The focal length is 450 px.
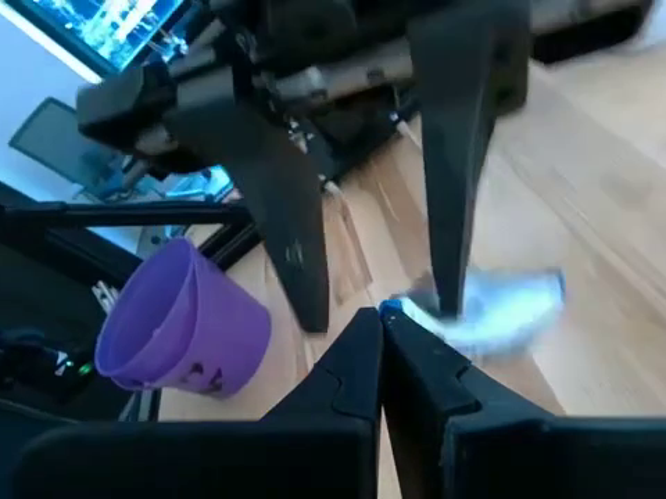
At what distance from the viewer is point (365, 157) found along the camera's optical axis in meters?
0.52

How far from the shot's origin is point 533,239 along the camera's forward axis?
32.3 centimetres

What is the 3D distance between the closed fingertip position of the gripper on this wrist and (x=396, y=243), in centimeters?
31.3

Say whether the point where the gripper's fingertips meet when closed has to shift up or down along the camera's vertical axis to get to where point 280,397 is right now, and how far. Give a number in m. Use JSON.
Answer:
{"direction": "down", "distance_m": 0.116}

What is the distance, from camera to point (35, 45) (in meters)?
2.91

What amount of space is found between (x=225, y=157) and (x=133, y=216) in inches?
17.95

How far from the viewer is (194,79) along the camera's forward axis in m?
0.14

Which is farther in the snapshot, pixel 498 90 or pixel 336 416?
pixel 498 90

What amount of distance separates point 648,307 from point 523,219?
110mm

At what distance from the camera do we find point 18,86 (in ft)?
9.57

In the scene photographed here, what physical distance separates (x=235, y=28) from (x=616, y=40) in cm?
12.1

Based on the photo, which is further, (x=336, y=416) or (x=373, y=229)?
(x=373, y=229)

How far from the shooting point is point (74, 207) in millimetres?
534

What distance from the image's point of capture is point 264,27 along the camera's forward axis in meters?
0.14

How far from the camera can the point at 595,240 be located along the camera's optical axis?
29.0cm

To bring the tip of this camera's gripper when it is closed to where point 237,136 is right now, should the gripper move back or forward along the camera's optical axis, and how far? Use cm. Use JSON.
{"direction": "forward", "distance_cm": 2.9}

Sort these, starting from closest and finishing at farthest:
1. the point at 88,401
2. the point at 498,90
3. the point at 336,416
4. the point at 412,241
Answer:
the point at 336,416 → the point at 498,90 → the point at 412,241 → the point at 88,401

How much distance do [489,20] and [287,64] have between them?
2.51 inches

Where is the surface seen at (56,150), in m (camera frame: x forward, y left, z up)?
(2.992, 1.830, 0.656)

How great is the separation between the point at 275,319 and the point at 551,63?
37.9cm

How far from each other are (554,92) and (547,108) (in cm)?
1.9

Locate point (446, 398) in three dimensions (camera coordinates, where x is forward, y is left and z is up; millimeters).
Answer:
(64, -16, -21)

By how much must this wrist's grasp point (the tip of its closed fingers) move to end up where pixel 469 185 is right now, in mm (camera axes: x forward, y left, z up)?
(12, -24, 36)

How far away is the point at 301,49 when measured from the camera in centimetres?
13.9

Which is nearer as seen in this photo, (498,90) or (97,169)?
(498,90)

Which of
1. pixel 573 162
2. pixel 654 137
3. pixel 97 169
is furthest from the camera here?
pixel 97 169

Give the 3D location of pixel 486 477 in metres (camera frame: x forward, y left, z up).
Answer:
(0.048, -0.016, -0.025)
